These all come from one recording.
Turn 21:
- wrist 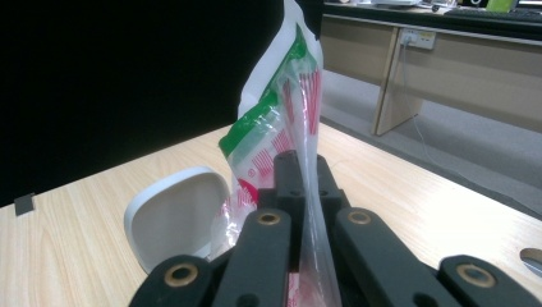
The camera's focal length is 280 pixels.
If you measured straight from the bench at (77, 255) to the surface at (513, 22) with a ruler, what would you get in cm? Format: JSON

{"value_cm": 137.8}

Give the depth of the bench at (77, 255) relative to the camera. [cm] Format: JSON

{"value_cm": 34.2}

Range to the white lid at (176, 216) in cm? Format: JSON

{"value_cm": 19.0}

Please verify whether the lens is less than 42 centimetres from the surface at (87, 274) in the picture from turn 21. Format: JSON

{"value": true}

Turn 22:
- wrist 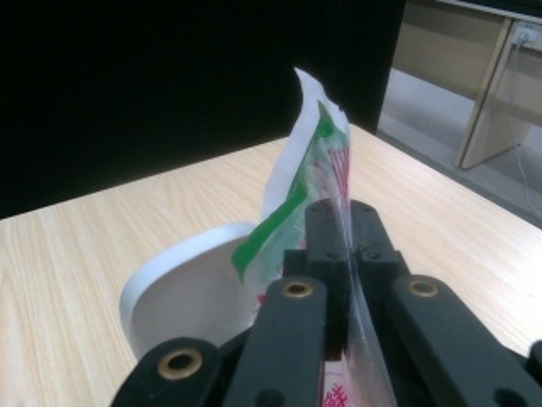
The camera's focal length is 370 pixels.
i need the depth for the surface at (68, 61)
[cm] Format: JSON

{"value_cm": 58.6}

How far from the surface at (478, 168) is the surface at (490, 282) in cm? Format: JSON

{"value_cm": 157.7}

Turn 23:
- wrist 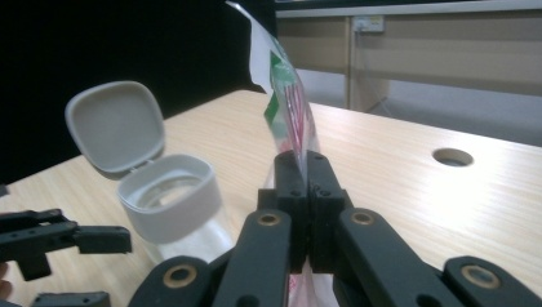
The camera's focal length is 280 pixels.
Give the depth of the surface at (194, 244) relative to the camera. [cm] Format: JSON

{"value_cm": 24.1}

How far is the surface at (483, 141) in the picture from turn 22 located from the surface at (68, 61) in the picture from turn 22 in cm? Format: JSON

{"value_cm": 165.8}

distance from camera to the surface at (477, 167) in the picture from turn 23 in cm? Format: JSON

{"value_cm": 36.3}

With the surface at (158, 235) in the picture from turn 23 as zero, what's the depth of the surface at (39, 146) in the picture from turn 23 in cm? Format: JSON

{"value_cm": 44.3}

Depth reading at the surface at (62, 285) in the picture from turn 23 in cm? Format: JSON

{"value_cm": 28.0}

